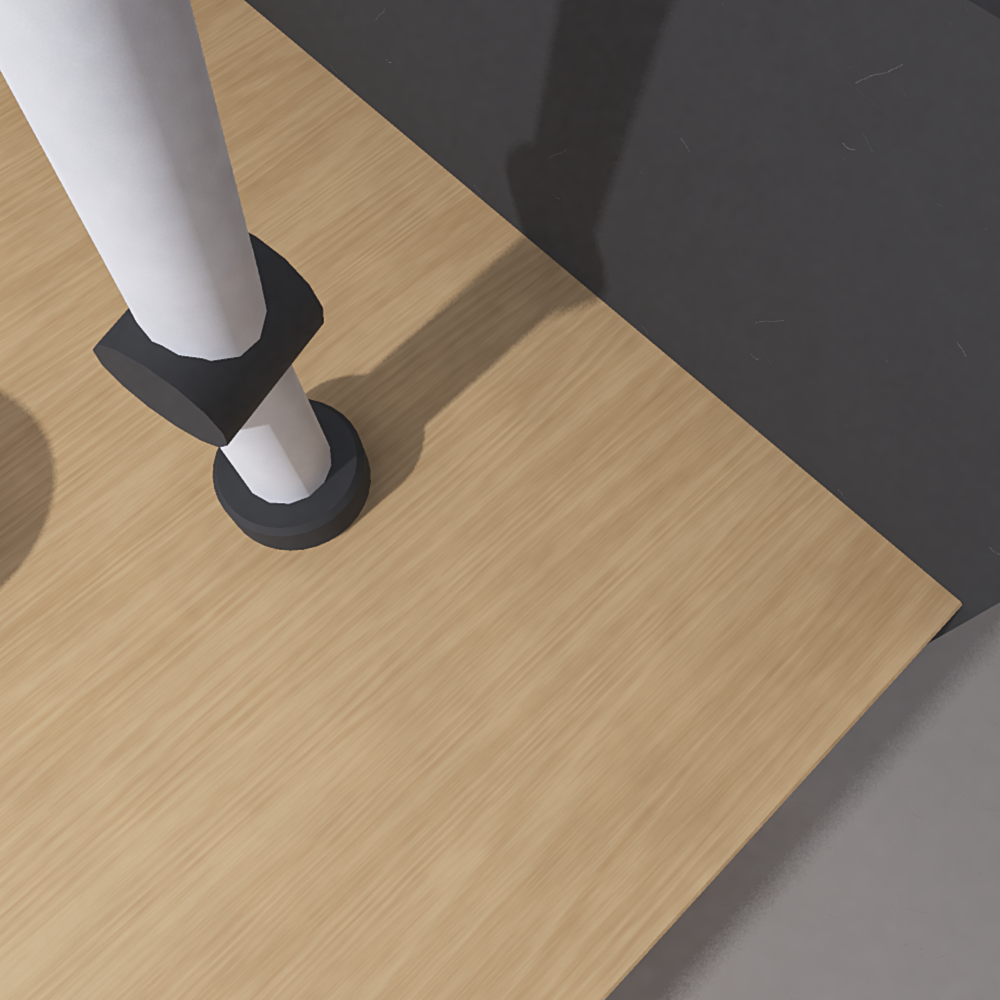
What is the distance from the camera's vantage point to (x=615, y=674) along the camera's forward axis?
552mm

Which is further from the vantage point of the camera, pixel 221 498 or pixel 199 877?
pixel 221 498

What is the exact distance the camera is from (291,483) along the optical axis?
54.1cm

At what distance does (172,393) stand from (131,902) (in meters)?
0.301

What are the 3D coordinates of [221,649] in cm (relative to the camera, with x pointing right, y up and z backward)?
(-17.4, -9.4, -56.5)

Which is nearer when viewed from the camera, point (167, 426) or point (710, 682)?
point (710, 682)

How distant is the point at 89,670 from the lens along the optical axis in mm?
562

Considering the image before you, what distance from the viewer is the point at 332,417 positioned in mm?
586

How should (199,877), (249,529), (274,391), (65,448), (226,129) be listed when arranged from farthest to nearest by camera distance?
(226,129) → (65,448) → (249,529) → (199,877) → (274,391)

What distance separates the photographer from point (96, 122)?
0.258 meters

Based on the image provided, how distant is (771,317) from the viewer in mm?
518

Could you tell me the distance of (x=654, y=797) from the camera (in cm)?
52.4

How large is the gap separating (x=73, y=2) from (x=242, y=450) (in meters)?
0.293

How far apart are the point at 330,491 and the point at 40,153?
1.346 ft

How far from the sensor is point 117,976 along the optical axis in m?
0.496

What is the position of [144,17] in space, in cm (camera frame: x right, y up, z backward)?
(-9.3, 12.6, -23.5)

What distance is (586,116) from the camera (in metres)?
0.524

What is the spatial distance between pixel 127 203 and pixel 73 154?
0.077ft

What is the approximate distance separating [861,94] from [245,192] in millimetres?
485

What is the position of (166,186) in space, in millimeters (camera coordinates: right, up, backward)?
(-108, 101, -291)

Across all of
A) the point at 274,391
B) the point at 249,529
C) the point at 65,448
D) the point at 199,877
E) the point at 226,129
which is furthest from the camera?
the point at 226,129

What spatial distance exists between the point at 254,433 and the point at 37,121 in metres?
0.226

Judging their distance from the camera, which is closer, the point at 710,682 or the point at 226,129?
the point at 710,682
